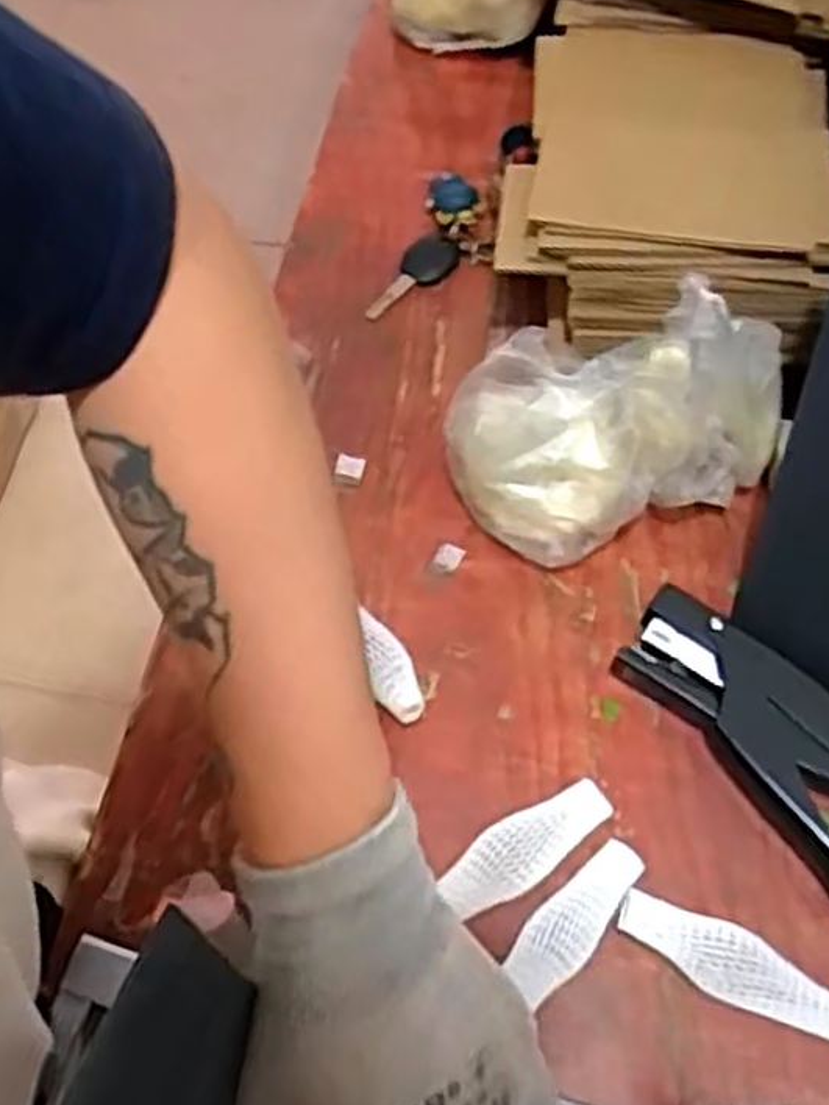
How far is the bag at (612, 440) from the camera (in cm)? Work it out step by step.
Edges: (451, 478), (782, 352)
Physical size ≈ 16.6 cm
Size in the image = √((782 − 451)² + (478 − 352)²) = 354 px
Focal length ≈ 1090 px
Depth = focal length × physical size ÷ size in the image = 1090 × 16.6 ÷ 354 = 51.1 cm
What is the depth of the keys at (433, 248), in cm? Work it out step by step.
Edges: (452, 172), (379, 319)
Physical size ≈ 9.9 cm
Size in the image = √((452 − 379)² + (319 − 172)²) = 164 px
Depth = focal length × physical size ÷ size in the image = 1090 × 9.9 ÷ 164 = 65.8 cm
